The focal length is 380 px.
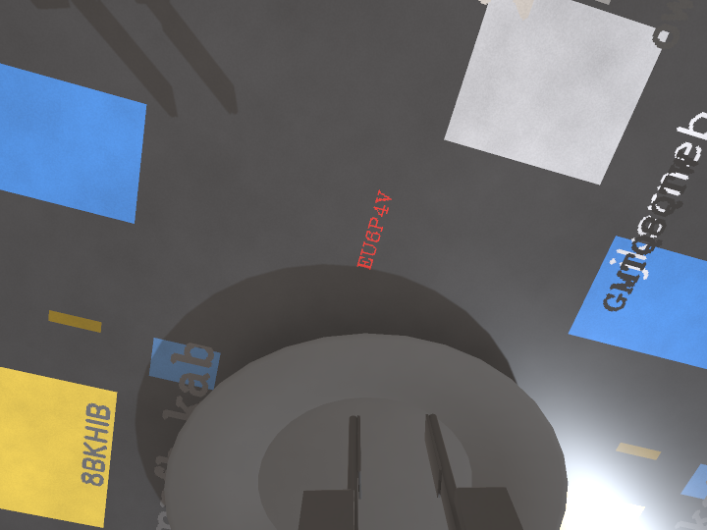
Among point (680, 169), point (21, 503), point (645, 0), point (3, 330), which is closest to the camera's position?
point (645, 0)

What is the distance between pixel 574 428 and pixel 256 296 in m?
0.201

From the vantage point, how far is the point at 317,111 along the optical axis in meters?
0.175

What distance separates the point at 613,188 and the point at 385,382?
0.490 feet

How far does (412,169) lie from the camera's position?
0.601 ft

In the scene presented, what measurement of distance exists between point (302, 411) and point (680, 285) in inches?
8.42

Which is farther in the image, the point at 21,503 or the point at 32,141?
the point at 21,503

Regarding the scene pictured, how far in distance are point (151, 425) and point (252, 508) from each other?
3.18 inches

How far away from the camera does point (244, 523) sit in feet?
0.782

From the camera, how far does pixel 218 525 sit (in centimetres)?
23.3

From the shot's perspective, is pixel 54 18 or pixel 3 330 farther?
pixel 3 330

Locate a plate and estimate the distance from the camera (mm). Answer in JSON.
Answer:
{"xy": [304, 438], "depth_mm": 225}

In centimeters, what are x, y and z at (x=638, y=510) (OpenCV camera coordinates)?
(18.4, 15.9, 24.8)

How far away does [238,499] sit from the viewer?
0.233 m

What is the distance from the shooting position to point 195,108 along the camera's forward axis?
0.175m

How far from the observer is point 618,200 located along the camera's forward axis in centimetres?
18.8

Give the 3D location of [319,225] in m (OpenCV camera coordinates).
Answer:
(-0.017, -0.020, 0.191)

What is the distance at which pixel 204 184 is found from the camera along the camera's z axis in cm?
18.5
